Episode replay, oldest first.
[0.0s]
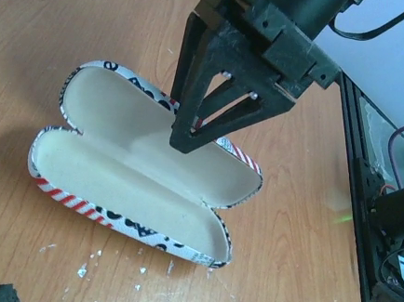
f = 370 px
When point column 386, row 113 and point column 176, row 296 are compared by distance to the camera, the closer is point column 176, row 296.
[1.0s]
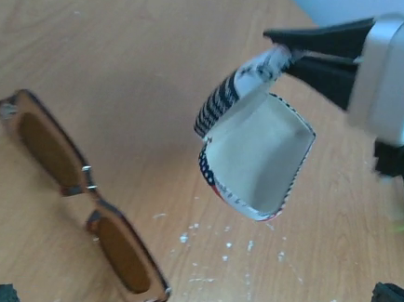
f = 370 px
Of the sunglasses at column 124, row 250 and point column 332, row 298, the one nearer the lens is the sunglasses at column 124, row 250.
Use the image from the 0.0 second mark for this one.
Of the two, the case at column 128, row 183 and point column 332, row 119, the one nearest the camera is the case at column 128, row 183.
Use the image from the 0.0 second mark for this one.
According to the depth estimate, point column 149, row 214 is 10.2 in from the camera.
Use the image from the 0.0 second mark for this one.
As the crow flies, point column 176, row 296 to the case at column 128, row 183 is 3.5 in.
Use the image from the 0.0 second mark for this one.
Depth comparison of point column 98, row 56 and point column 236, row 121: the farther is point column 98, row 56.
